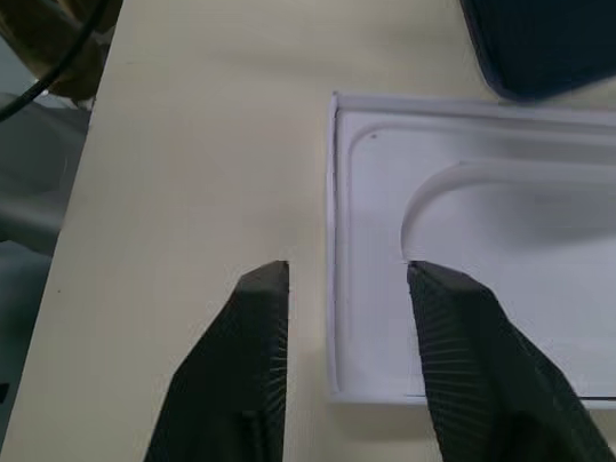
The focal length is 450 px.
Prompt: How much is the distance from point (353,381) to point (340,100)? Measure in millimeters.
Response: It comes to 92 millimeters.

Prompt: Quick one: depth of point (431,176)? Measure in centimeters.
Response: I'd estimate 13.8 centimeters.

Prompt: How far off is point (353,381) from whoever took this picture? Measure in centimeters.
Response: Somewhere near 10.2 centimeters.

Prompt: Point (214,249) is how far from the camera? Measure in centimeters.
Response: Estimated at 13.3 centimeters.

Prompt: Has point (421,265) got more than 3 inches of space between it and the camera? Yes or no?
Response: Yes

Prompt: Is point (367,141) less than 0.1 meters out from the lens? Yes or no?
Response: No

